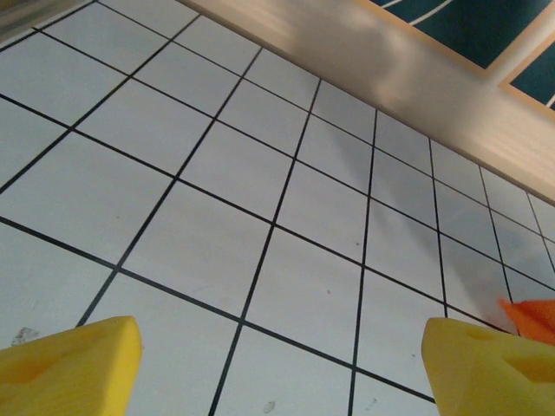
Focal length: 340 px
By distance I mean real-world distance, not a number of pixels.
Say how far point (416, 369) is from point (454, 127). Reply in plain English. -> I get 16.4 inches.
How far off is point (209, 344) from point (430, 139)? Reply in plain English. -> My estimate is 18.7 inches.
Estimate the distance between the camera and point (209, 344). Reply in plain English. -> It's roughly 9.5 inches from the lens.
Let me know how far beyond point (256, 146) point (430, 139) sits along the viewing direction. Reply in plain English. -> It's 6.7 inches farther away.
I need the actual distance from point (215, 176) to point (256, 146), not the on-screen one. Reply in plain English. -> Roughly 2.8 inches in a straight line.
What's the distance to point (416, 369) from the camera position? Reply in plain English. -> 11.6 inches, roughly.
